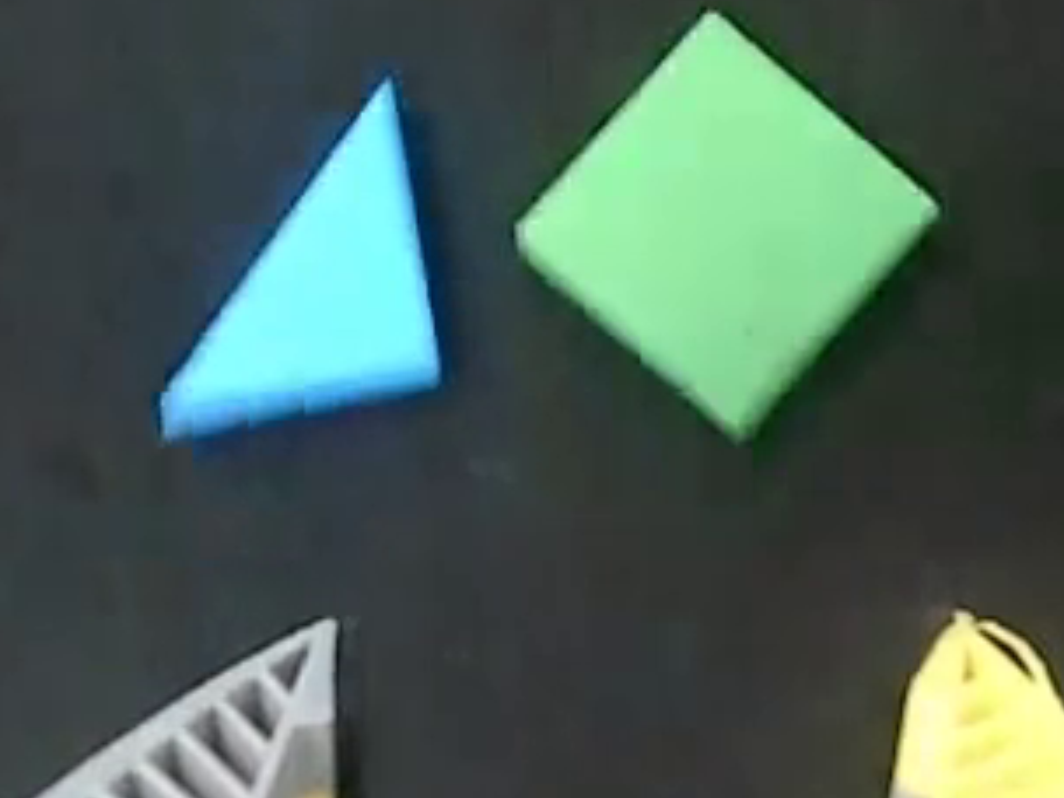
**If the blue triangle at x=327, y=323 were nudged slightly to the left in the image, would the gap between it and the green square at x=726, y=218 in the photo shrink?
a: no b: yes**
a: no

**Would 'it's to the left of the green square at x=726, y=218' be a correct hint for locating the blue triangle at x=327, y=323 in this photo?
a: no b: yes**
b: yes

